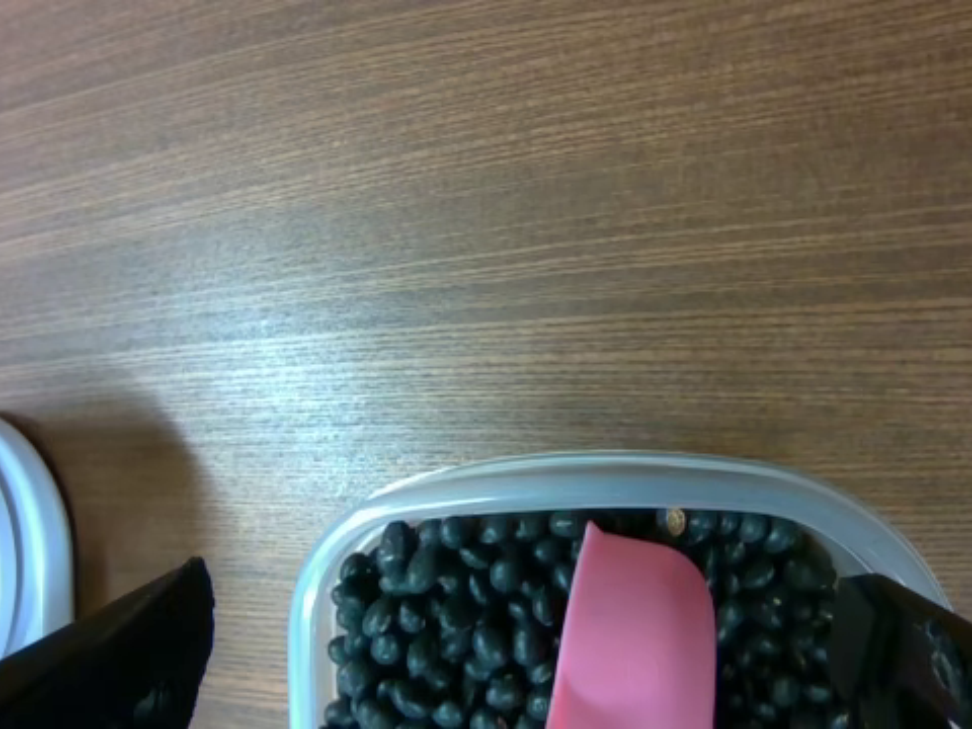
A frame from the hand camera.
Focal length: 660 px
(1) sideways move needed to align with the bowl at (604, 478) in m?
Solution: 0.017m right to line up with the bowl at (604, 478).
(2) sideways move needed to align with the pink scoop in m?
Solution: 0.022m right to line up with the pink scoop.
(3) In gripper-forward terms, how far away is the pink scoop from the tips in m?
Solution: Approximately 0.030m.
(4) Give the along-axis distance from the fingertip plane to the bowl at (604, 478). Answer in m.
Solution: Approximately 0.059m.
